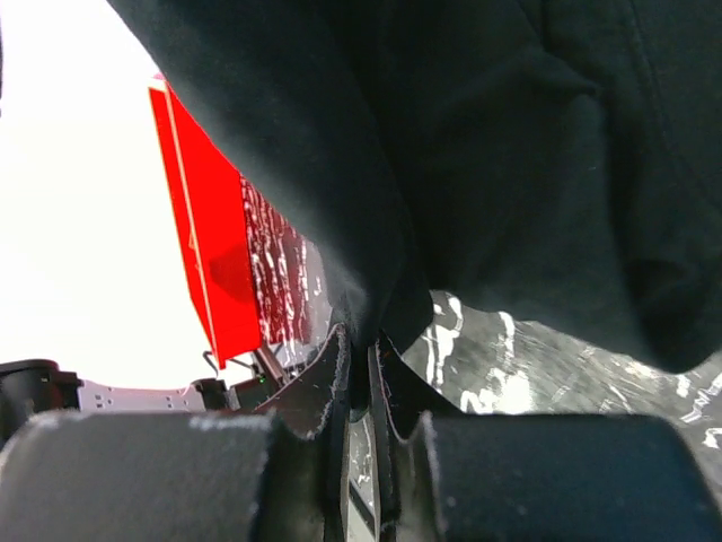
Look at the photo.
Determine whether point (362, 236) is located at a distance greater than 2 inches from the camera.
yes
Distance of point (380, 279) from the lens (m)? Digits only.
0.140
